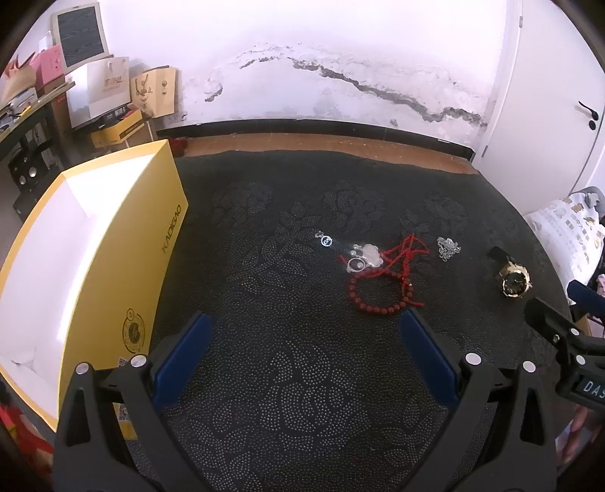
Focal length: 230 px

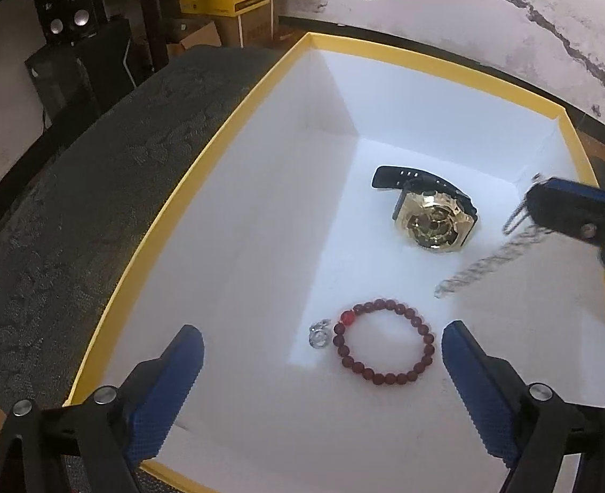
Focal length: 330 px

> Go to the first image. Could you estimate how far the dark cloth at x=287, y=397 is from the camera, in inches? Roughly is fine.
about 7 inches
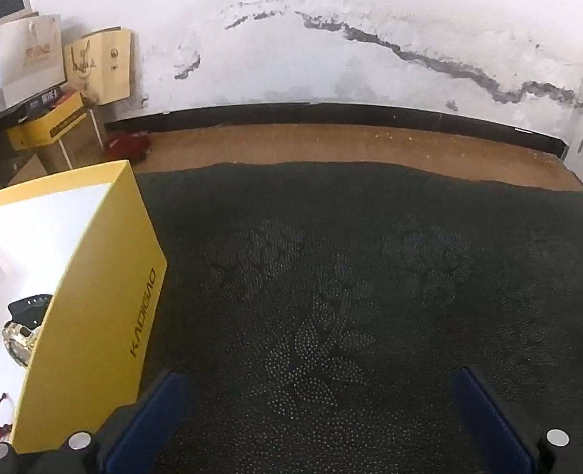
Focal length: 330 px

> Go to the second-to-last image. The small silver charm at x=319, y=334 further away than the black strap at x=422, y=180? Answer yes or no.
no
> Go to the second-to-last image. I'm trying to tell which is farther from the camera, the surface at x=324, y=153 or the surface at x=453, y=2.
the surface at x=453, y=2
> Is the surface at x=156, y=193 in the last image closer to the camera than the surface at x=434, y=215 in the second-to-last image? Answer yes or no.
no
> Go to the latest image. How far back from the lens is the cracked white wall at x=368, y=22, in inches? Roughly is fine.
about 46 inches
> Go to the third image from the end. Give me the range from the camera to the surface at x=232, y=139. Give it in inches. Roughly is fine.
about 54 inches
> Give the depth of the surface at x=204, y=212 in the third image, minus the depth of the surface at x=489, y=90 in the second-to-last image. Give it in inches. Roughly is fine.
4 inches
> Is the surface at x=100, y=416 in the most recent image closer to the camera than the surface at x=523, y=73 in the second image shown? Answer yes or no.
yes
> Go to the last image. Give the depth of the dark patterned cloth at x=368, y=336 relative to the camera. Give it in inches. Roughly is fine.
about 9 inches
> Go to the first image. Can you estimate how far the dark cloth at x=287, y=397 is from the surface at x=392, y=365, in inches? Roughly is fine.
about 4 inches
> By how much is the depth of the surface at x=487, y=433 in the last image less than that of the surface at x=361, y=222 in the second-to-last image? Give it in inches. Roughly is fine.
7 inches
